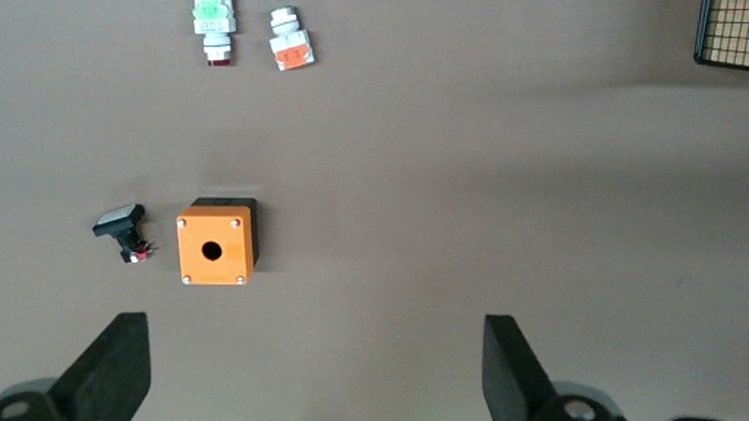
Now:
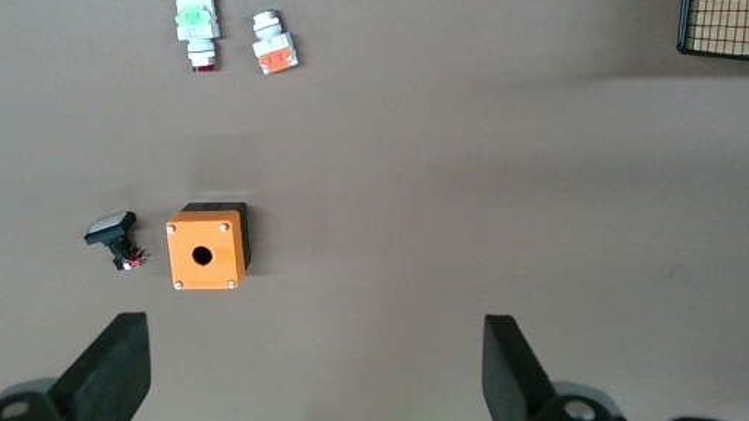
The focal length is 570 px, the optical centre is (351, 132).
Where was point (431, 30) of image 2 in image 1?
[449, 31]
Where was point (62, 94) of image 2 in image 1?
[74, 84]
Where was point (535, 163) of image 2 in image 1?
[548, 168]
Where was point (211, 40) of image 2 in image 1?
[228, 34]
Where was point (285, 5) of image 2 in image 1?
[303, 1]
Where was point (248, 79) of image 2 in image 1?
[263, 75]
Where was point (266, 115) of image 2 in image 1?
[279, 111]
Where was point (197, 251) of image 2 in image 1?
[206, 246]
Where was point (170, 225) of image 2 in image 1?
[181, 219]
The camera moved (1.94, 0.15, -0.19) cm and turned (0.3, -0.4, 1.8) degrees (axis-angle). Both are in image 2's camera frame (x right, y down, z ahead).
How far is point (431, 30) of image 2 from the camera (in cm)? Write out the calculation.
In image 1: (449, 31)
Lens distortion: small
Without the rotation = (449, 31) rotated by (-0.3, 0.4, -1.8) degrees = (450, 31)
Parallax in x = 450 - 431 = 19 px
Pixels from centre = 450 - 351 = 99 px
Depth = (focal length · move right - pixels from centre · move ahead) / parallax = (570 · 1.94 - 99 · (-0.19)) / 19 = (1105.8 - (-18.81)) / 19 = 1124.61 / 19 = 59.2 cm
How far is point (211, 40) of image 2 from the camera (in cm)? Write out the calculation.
In image 1: (228, 34)
Lens distortion: small
Without the rotation = (228, 34) rotated by (-0.3, 0.4, -1.8) degrees = (229, 41)
Parallax in x = 229 - 211 = 18 px
Pixels from centre = 229 - 351 = -122 px
Depth = (focal length · move right - pixels from centre · move ahead) / parallax = (570 · 1.94 - (-122) · (-0.19)) / 18 = (1105.8 - 23.18) / 18 = 1082.62 / 18 = 60.1 cm
